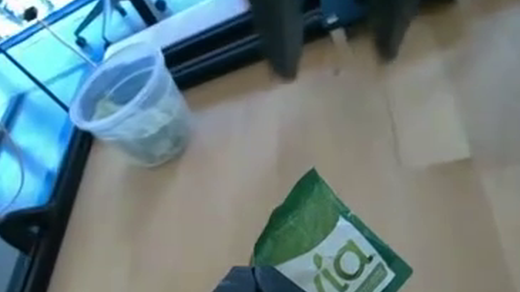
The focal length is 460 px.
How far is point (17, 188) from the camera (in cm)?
232.6
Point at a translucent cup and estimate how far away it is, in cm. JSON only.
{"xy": [130, 108], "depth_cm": 40.7}
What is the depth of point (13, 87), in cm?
305.1
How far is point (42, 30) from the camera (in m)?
3.210
